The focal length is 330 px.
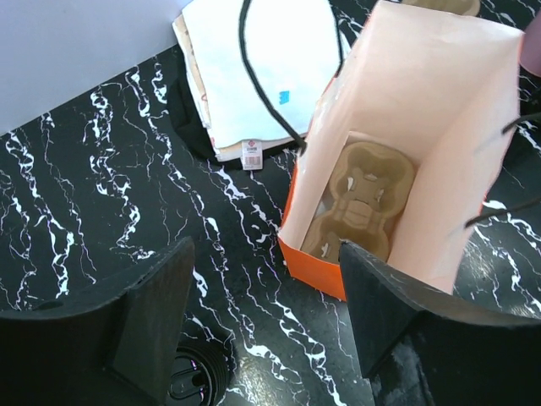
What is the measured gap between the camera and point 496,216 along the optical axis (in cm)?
46.4

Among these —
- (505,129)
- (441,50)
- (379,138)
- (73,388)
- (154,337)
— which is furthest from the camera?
(379,138)

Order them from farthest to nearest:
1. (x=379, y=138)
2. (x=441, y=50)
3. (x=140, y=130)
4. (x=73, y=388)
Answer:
(x=140, y=130), (x=379, y=138), (x=441, y=50), (x=73, y=388)

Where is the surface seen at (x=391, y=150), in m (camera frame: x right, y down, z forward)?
(0.167, -0.078, 0.457)

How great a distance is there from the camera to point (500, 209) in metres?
0.464

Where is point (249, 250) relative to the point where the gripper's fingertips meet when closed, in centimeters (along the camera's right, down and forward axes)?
(-3.0, 4.5, 32.9)

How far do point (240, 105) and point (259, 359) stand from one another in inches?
14.57

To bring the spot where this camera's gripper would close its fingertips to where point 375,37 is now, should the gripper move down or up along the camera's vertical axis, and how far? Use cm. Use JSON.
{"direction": "up", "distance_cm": 17.0}

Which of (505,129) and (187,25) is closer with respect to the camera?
(505,129)

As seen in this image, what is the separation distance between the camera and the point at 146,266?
0.349ft

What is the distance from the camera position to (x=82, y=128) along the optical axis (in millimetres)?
564

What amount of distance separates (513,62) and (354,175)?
26.7cm

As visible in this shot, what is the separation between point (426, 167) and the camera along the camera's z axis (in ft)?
1.342

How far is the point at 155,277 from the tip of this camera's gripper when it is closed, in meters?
0.060

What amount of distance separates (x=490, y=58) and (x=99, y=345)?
0.324m

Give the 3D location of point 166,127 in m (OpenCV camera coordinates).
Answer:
(-0.177, -0.132, 0.551)

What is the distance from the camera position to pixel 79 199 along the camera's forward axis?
1.722ft

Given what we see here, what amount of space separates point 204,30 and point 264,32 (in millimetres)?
95

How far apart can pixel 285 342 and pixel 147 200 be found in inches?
11.64

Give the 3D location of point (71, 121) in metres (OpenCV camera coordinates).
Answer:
(-0.350, -0.148, 0.570)

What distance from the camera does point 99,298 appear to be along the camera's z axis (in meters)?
0.079

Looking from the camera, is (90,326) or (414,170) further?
(414,170)

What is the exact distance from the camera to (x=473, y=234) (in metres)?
0.460

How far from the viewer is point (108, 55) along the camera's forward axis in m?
0.550

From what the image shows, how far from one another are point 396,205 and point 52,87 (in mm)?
579

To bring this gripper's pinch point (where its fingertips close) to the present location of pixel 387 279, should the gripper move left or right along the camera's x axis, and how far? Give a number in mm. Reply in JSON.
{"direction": "right", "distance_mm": 36}
